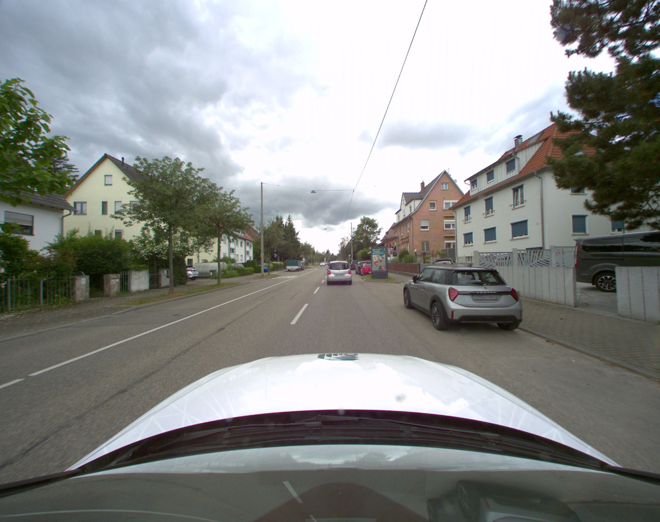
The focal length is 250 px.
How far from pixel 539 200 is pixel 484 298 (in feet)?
60.1

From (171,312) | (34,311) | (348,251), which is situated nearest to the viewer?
(171,312)

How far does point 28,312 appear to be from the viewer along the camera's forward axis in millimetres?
8185

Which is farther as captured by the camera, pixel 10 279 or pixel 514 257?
pixel 514 257

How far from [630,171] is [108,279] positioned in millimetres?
18376

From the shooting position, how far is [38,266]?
9100 millimetres

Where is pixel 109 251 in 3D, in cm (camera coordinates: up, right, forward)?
(39, -1119, 1228)

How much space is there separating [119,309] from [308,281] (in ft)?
40.3

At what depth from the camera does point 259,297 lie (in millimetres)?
11120

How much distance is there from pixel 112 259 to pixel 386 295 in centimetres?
1361

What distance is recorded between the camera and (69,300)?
9.98m

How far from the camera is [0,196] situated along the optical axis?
27.7 ft

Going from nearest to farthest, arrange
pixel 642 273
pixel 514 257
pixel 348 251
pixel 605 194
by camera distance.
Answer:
pixel 642 273 → pixel 605 194 → pixel 514 257 → pixel 348 251

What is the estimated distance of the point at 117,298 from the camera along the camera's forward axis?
11.1m

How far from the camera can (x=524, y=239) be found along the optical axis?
19536 millimetres

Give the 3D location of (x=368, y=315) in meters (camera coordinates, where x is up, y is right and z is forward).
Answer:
(-1.53, 0.93, 6.86)

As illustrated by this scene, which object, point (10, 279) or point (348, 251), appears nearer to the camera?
point (10, 279)

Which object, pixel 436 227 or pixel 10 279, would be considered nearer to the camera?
pixel 10 279

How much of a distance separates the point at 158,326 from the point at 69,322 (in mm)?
3164

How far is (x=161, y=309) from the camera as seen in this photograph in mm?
8729

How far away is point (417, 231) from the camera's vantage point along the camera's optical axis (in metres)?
36.4

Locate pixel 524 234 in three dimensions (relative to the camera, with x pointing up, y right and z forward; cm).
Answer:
(193, 1500, 1954)

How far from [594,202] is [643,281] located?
2912mm
